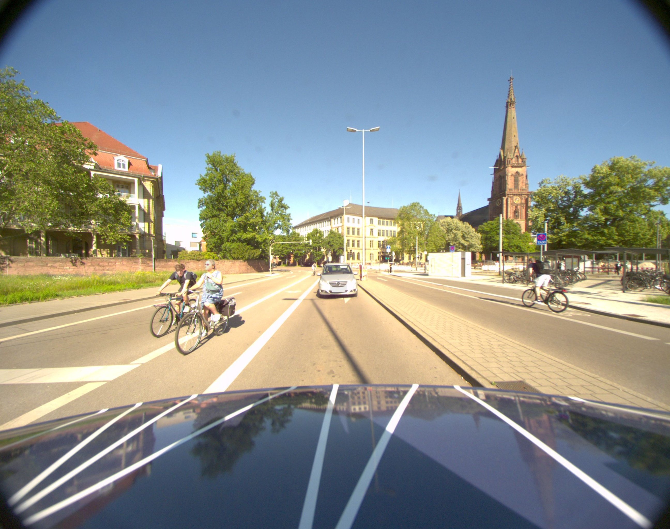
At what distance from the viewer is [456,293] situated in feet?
43.3

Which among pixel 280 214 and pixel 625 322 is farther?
pixel 280 214

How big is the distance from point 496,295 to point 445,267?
1515 centimetres

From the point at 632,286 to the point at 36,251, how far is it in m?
56.8

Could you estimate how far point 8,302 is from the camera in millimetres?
8977

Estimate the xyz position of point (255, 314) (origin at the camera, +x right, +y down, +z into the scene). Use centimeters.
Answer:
(-278, 163, 806)

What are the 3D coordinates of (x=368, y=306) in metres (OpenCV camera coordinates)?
(1.21, 1.51, 8.96)

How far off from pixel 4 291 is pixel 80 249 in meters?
38.3

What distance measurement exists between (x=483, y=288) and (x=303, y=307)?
12.4 m

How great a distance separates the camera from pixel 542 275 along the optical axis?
755 cm

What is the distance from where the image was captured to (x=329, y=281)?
402 inches

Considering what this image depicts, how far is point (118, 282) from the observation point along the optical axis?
15.3 meters

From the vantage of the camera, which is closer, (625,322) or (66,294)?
(625,322)

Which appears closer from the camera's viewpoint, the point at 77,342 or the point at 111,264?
the point at 77,342

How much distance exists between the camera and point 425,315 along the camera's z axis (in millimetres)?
6709

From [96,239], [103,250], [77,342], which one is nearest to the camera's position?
[77,342]

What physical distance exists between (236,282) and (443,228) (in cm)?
6842

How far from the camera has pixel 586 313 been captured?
25.0 feet

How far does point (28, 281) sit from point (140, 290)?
5761 millimetres

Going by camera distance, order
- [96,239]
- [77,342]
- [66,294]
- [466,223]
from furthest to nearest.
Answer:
[466,223], [96,239], [66,294], [77,342]

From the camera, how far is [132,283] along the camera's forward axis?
16.4m

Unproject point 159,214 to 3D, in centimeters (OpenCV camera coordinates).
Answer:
(-3560, -1050, 4727)

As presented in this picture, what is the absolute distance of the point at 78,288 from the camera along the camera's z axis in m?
12.9
